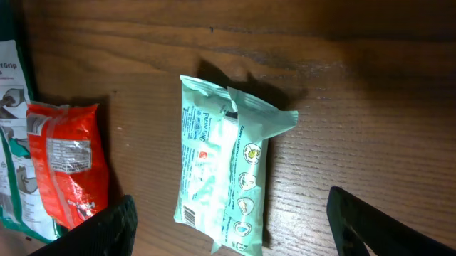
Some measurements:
Q: Looking at the image, is the small barcode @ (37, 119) to the left or to the right of the gripper's fingertips?
A: Left
Q: depth check: moving the packet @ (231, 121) to the small barcode, does it go closer to the camera or farther from it?
A: Farther
Q: The small barcode stays put; if you carried the packet there, would you move it right or left across the image?
A: Left
Q: In this image, which way should the gripper move vertically to get farther from the packet? Answer up or down.
A: Down
